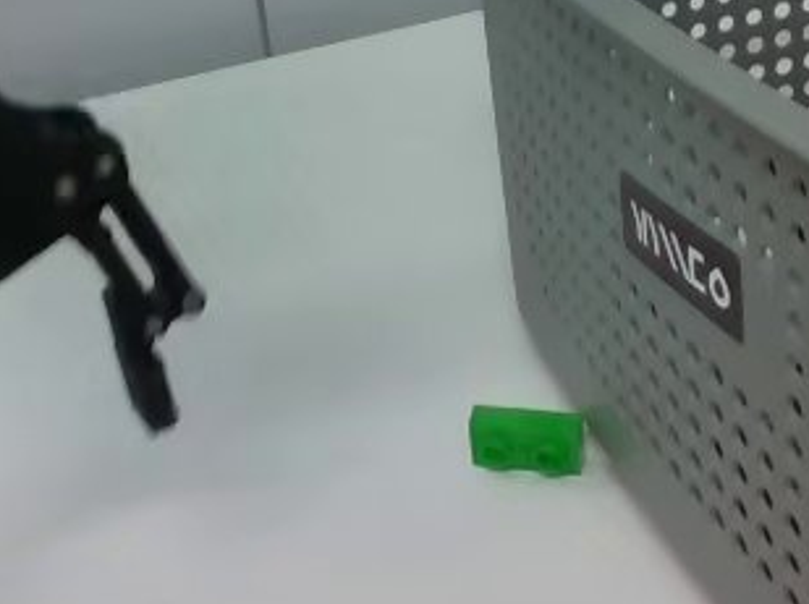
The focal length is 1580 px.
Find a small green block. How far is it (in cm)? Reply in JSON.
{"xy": [538, 440], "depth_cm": 44.8}
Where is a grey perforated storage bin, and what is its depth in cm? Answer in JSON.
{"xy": [786, 393], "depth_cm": 32.6}
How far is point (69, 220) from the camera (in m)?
0.368
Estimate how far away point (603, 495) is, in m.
0.443
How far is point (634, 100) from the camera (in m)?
0.356
